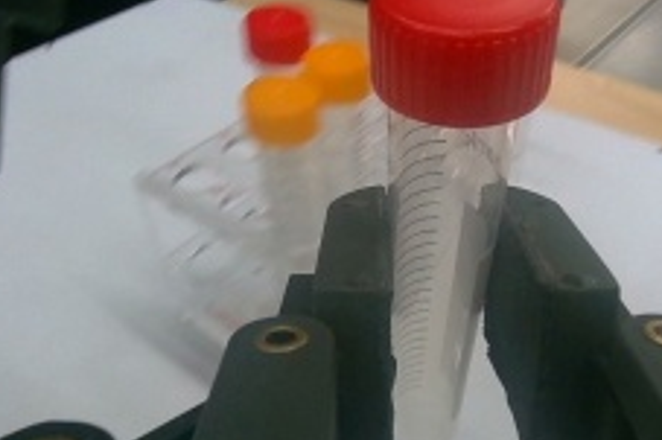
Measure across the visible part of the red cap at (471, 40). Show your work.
True size: about 1.9 cm
Opposite edges: (371, 40), (555, 40)
Size in pixels = 555 - 371 = 184 px
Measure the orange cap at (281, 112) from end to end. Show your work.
True size: about 1.9 cm
Opposite edges: (246, 112), (319, 112)
Size in pixels = 319 - 246 = 73 px
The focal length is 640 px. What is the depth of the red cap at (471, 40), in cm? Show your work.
Depth = focal length * true size / size in pixels = 640 * 1.9 / 184 = 6.6 cm
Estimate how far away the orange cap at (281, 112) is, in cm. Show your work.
Depth = focal length * true size / size in pixels = 640 * 1.9 / 73 = 16.7 cm
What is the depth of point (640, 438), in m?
0.065
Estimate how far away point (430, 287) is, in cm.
8.6
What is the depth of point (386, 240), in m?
0.085
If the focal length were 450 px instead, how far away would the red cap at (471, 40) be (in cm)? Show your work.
Depth = focal length * true size / size in pixels = 450 * 1.9 / 184 = 4.6 cm
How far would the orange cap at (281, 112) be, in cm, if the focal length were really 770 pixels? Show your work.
Depth = focal length * true size / size in pixels = 770 * 1.9 / 73 = 20.0 cm
